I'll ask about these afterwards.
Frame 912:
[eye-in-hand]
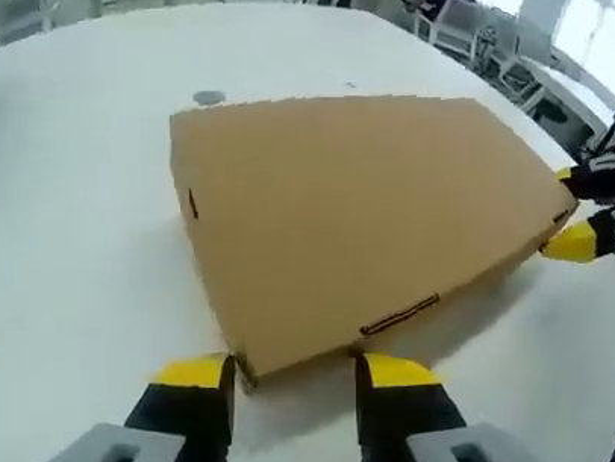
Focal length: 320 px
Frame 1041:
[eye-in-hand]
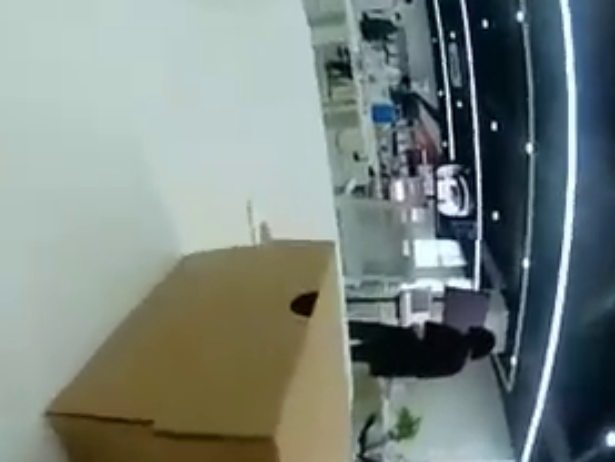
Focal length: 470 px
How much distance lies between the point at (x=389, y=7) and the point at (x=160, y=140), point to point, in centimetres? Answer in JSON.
{"result_cm": 550.9}
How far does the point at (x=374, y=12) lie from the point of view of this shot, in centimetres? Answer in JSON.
{"result_cm": 501.8}
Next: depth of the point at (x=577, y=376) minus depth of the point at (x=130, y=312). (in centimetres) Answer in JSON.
{"result_cm": 360.5}
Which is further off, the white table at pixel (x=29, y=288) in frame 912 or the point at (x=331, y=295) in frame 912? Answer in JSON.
{"result": "white table at pixel (x=29, y=288) in frame 912"}
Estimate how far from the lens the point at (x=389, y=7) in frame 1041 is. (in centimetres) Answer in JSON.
{"result_cm": 500.9}
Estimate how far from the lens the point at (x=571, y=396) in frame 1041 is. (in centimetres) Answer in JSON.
{"result_cm": 394.6}
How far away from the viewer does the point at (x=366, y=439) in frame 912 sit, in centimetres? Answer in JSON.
{"result_cm": 7.2}
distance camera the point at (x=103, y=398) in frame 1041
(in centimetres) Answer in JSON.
{"result_cm": 15.1}
